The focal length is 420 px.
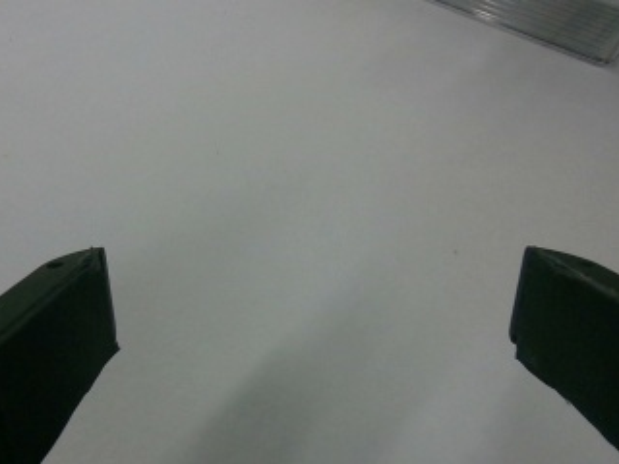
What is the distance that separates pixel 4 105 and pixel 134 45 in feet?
0.295

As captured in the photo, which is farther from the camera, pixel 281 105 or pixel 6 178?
pixel 281 105

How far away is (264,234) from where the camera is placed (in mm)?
190

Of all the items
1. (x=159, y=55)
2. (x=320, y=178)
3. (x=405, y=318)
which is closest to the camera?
(x=405, y=318)

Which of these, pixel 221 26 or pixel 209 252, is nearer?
pixel 209 252

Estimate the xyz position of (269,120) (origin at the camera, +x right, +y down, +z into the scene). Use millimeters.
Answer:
(-23, -63, 238)

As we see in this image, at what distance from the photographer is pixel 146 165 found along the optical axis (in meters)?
0.207

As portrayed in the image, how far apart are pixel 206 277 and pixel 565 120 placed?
0.773 feet

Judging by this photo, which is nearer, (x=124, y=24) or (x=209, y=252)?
(x=209, y=252)

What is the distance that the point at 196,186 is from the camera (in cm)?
20.3

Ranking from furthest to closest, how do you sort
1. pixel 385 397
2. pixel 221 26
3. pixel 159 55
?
pixel 221 26
pixel 159 55
pixel 385 397

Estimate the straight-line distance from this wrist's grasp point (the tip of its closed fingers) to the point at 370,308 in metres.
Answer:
0.069

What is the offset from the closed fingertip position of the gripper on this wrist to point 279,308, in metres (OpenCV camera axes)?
(-0.013, 0.023, 0.055)

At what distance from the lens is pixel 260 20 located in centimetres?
30.5

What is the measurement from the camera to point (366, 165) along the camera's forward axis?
0.225m

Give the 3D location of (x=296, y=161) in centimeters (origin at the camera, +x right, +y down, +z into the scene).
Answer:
(-0.7, -3.7, 22.1)

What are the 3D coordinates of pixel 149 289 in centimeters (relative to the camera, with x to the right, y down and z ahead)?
(-6.5, 2.3, 16.7)

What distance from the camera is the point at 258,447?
13.7cm

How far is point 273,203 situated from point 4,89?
0.177 m

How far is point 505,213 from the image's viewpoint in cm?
21.5

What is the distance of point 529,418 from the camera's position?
155mm

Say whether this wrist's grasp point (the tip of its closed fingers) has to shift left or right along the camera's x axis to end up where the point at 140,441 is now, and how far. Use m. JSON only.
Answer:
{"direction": "left", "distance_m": 0.057}

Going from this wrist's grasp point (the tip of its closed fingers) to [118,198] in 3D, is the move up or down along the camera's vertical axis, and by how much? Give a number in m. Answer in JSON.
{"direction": "up", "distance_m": 0.024}

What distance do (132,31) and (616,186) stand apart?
311 mm

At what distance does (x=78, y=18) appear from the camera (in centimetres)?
28.4

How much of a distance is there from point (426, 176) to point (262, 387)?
0.450ft

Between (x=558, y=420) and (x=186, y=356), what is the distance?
0.136 m
